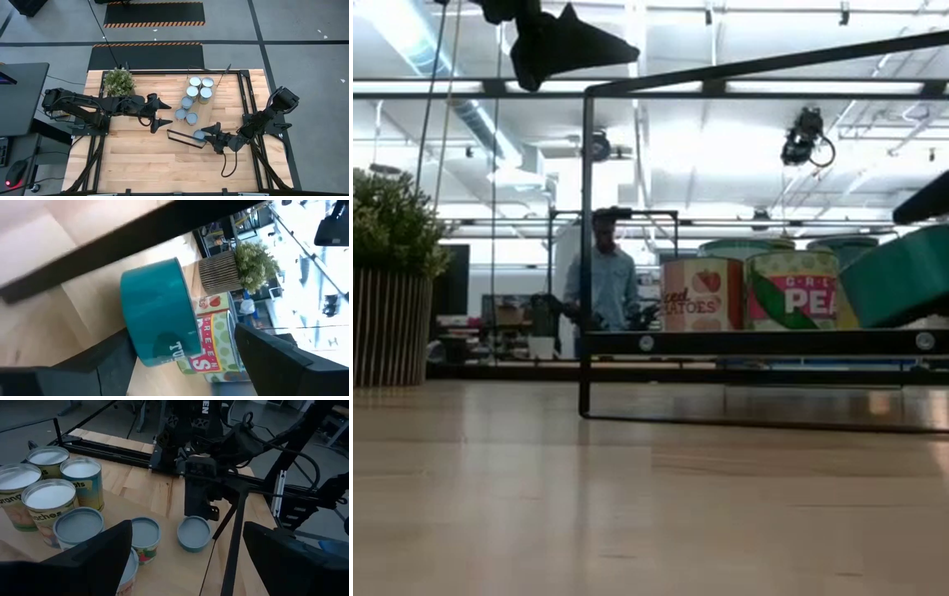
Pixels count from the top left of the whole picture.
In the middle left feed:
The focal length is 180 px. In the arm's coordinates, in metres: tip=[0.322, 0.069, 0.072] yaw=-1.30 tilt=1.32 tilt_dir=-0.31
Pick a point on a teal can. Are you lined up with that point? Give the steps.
Teal can: at (158, 308)
Going straight down, the gripper lands at: (90, 347)
Gap right in the picture: about -0.025 m, after correcting for the viewing angle (in raw pixels, the point is right of the landing spot)
Gap up in the picture: about 0.004 m
Picture right, in the arm's axes = (cos(yaw), sin(yaw)) = (cos(-1.30), sin(-1.30)) = (0.267, -0.964)
Picture up, in the arm's axes = (-sin(yaw), cos(yaw)) = (0.964, 0.267)
Move = gap right * picture right + gap up * picture up = -0.025 * (0.267, -0.964) + 0.004 * (0.964, 0.267) = (-0.003, 0.025) m
New position = tip + move = (0.322, 0.069) + (-0.003, 0.025) = (0.319, 0.094) m
Length of the move = sqrt((-0.003)^2 + 0.025^2) = 0.025 m
Lined up (within 0.02 m)? 0.025 >= 0.02, so no
